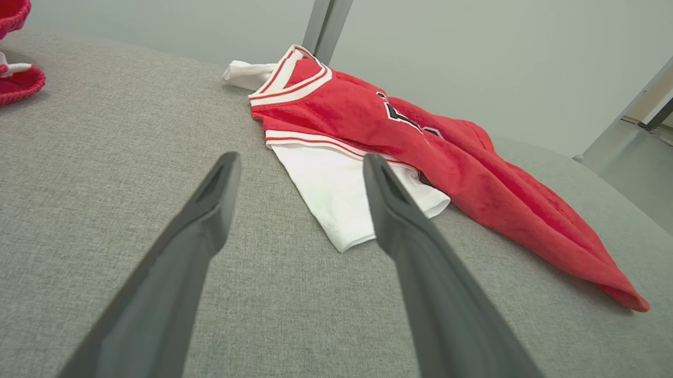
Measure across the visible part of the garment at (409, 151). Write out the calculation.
Actual size: about 38.8 cm
Endpoints: (263, 85), (597, 236)
Size in pixels = sqrt((597 - 263)^2 + (236 - 85)^2) = 367 px
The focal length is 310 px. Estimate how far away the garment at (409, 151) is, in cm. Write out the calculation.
Depth = focal length * actual size / size in pixels = 310 * 38.8 / 367 = 32.8 cm
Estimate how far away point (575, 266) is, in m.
0.25
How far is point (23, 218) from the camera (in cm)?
17.8
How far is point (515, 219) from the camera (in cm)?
26.5
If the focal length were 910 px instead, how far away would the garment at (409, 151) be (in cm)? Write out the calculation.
Depth = focal length * actual size / size in pixels = 910 * 38.8 / 367 = 96.2 cm
